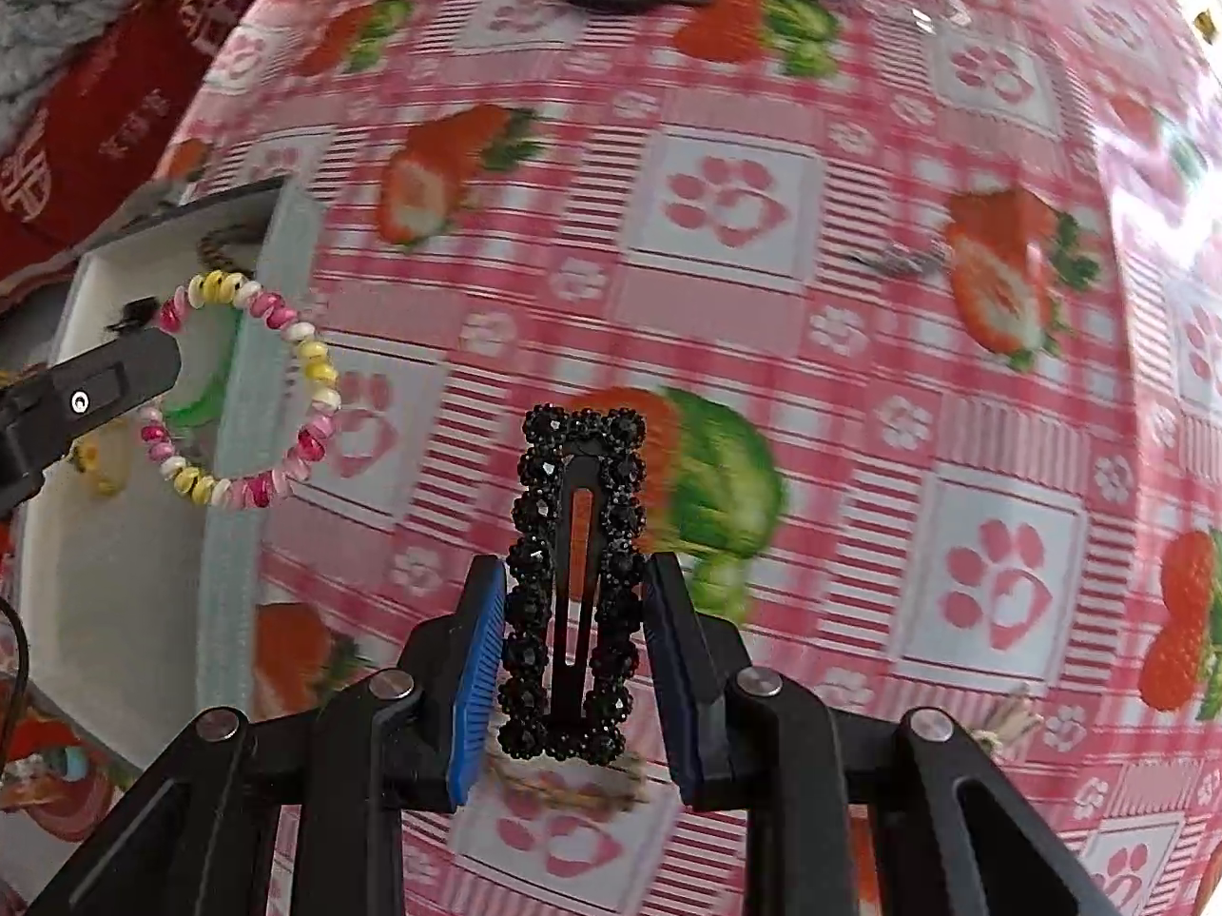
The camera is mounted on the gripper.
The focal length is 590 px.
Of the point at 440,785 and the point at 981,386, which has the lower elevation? the point at 981,386
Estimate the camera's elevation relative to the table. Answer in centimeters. 19.8 centimeters
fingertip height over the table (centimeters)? 6.7 centimeters
